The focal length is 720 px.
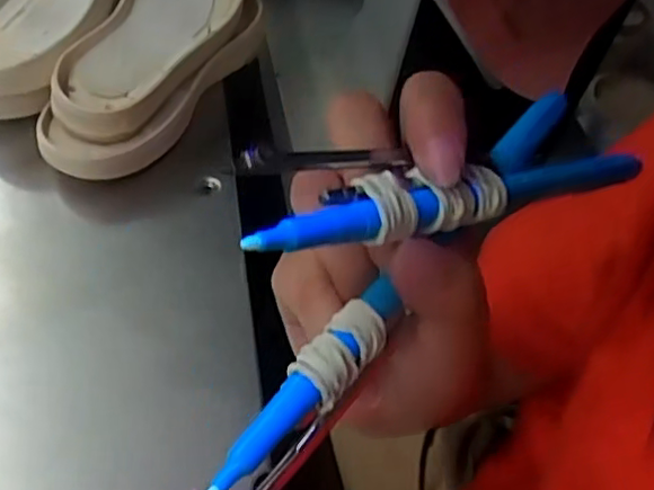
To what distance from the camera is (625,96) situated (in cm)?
86.6

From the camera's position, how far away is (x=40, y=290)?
0.460 metres

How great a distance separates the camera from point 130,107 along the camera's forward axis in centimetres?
50.6

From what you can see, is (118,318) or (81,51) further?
(81,51)

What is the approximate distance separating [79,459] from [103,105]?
0.244m

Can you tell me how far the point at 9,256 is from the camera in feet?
1.536

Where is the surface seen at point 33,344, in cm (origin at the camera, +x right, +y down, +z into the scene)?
(-18.3, 6.2, 43.7)

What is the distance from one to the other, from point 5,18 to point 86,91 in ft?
0.416

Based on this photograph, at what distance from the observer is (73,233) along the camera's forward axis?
51.3 cm

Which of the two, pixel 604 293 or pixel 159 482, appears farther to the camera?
pixel 159 482

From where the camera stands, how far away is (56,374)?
427 millimetres

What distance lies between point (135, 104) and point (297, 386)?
1.250 feet

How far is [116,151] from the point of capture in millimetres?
507

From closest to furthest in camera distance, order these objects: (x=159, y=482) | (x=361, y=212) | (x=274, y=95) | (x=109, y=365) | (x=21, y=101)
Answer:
(x=361, y=212)
(x=159, y=482)
(x=109, y=365)
(x=21, y=101)
(x=274, y=95)

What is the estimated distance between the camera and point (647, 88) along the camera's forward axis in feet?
2.915

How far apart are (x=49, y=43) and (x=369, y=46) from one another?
261 mm

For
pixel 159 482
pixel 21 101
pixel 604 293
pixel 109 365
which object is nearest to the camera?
pixel 604 293

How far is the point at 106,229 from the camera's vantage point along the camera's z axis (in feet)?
1.727

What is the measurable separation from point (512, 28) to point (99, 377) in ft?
1.165

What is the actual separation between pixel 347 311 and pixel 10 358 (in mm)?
315

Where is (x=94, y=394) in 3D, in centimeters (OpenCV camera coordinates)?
(-13.9, 9.0, 42.2)

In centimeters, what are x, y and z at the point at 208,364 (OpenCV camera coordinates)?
(-7.5, 7.5, 44.7)

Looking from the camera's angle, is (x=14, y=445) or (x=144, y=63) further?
(x=144, y=63)
